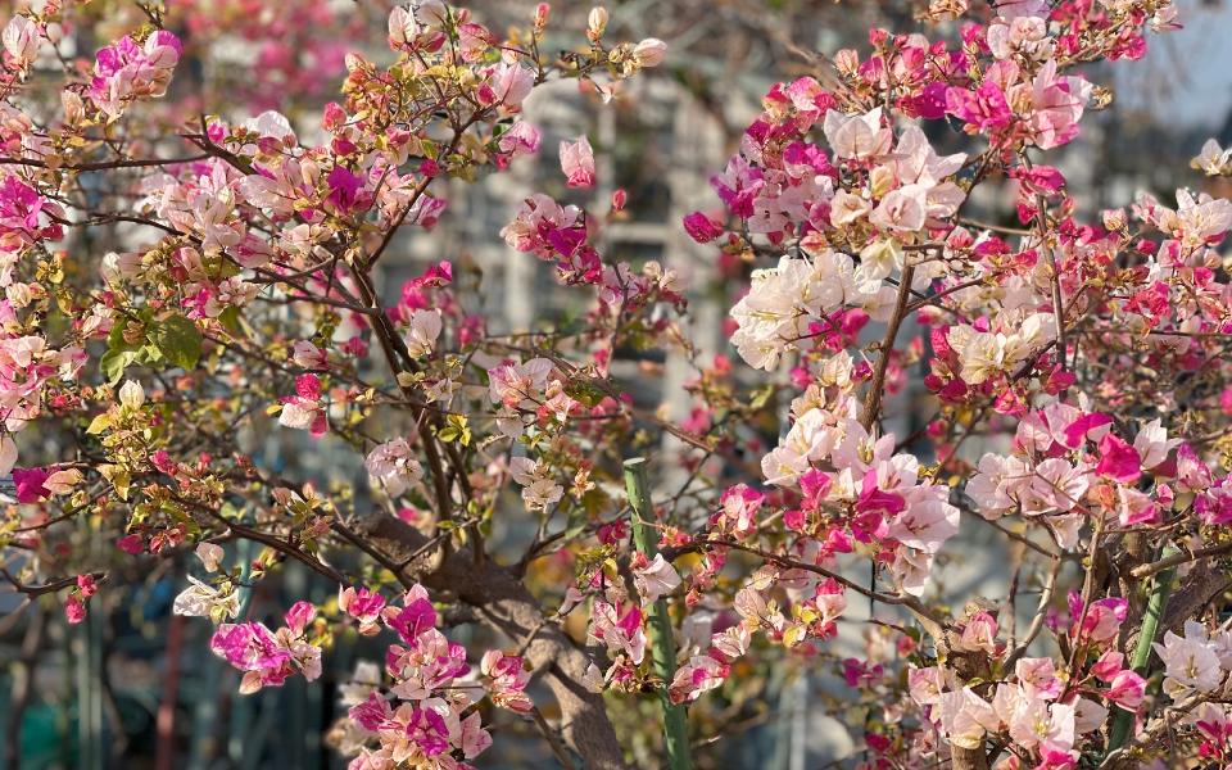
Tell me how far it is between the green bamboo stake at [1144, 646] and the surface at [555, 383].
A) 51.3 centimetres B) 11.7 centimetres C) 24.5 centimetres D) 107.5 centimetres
A
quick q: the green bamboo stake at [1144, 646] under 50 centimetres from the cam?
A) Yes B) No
B
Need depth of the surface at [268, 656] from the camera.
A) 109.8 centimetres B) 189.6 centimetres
A
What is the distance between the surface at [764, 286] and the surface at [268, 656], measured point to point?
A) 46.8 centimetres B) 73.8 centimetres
A
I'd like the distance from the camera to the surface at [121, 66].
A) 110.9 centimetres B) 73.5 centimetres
A
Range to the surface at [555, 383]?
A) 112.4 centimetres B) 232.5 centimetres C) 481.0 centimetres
A
